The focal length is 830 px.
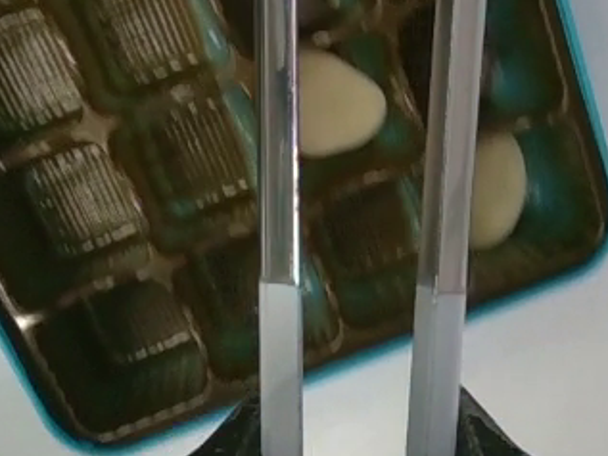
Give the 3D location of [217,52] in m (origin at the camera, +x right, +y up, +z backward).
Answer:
(-0.024, 0.049, -0.242)

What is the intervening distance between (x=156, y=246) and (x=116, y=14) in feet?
0.214

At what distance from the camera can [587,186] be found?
0.247 meters

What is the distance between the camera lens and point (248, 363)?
0.252 meters

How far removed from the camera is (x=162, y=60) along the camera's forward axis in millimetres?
241

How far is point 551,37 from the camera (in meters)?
0.235

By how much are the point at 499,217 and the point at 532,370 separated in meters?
0.090

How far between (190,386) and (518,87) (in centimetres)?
13.3

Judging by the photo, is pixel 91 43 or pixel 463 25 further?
pixel 91 43

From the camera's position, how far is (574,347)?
12.36 inches

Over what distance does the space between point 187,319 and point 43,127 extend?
68mm

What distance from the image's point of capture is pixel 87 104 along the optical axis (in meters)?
0.241

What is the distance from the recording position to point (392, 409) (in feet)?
1.030

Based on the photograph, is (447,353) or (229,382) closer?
(447,353)

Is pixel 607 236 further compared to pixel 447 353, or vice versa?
pixel 607 236

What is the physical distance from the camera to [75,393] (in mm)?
248

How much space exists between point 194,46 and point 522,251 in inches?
4.49

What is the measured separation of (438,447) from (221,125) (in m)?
0.160

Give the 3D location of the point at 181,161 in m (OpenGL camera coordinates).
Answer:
(-0.035, 0.019, -0.246)

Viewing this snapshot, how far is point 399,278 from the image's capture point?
0.254 m

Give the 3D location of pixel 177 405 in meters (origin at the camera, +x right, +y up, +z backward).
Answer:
(-0.038, -0.054, -0.251)
